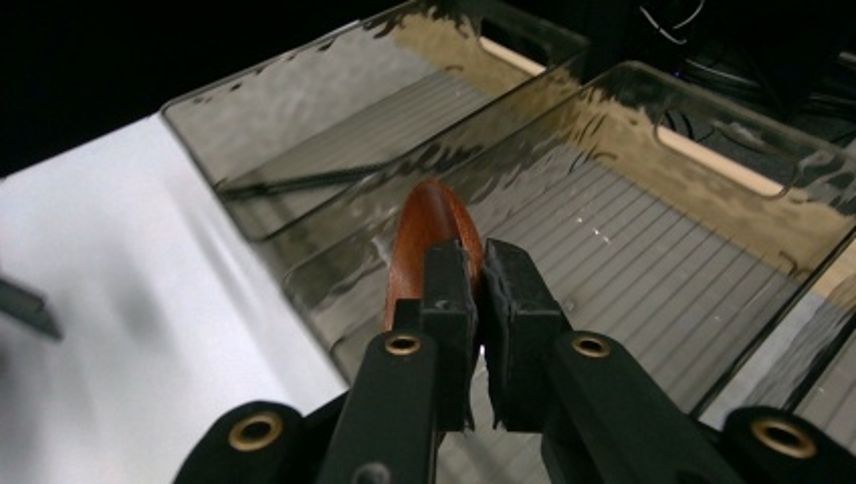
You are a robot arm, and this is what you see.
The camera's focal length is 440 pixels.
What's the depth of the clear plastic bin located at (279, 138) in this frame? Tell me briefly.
Estimated at 36.4 cm.
